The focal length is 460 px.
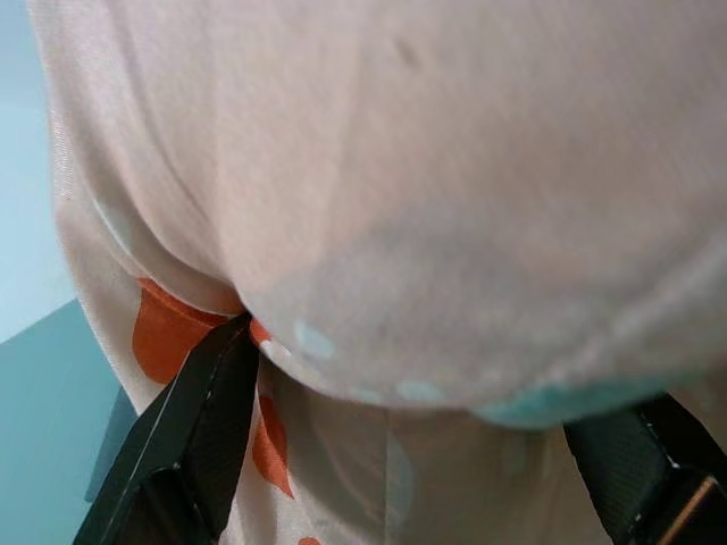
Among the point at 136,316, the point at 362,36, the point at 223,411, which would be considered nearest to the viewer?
the point at 362,36

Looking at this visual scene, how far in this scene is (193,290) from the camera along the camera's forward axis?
0.092 metres

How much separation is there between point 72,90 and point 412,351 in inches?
2.61

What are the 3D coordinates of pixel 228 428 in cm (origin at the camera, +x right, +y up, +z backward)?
(-2.5, -2.9, -8.3)

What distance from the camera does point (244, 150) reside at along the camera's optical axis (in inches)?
2.43

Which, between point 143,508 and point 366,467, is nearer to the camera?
point 143,508

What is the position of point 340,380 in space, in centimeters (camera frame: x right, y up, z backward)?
(-0.4, -1.7, -7.1)

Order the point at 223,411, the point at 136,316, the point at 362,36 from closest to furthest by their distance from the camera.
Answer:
the point at 362,36 → the point at 223,411 → the point at 136,316

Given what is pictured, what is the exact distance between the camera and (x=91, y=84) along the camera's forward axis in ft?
0.227

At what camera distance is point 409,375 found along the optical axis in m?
0.062

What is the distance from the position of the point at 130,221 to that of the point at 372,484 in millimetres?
71

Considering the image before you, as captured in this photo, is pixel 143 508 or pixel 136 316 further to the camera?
pixel 136 316

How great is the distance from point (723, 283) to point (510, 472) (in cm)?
5.8

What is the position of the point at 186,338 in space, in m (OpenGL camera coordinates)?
(-0.041, -0.016, -0.106)

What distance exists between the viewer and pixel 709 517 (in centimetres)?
6.7

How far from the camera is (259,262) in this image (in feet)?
0.221

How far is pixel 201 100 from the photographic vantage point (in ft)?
0.204

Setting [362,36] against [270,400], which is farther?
[270,400]

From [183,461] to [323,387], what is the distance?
0.95 inches

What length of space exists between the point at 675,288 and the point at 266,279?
5.7 cm

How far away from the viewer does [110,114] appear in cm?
7.0

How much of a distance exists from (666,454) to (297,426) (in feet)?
0.224

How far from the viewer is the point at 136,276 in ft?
0.314
